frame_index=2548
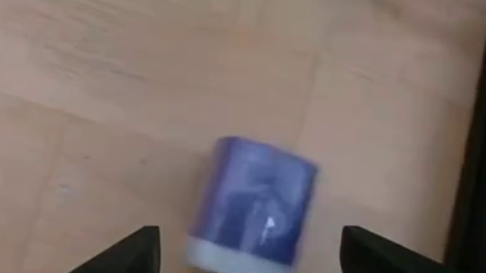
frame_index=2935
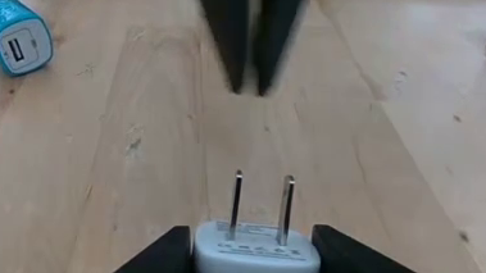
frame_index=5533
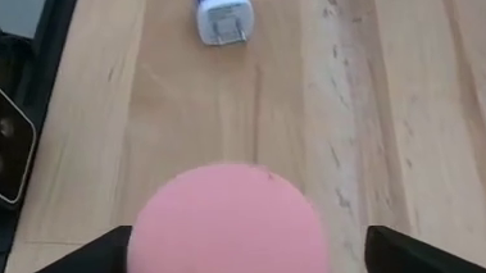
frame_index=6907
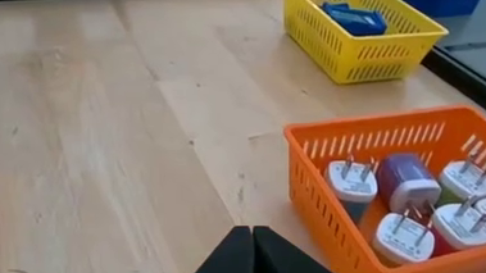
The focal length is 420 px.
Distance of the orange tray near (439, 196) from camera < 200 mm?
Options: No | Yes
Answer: No
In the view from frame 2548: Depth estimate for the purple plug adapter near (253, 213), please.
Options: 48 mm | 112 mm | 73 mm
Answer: 112 mm
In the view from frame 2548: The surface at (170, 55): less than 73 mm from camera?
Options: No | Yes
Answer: No
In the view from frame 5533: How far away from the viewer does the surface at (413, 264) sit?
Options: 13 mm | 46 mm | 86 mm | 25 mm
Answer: 86 mm
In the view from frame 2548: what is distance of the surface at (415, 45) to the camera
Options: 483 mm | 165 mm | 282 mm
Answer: 165 mm
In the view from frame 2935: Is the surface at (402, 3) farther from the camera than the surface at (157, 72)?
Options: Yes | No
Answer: Yes
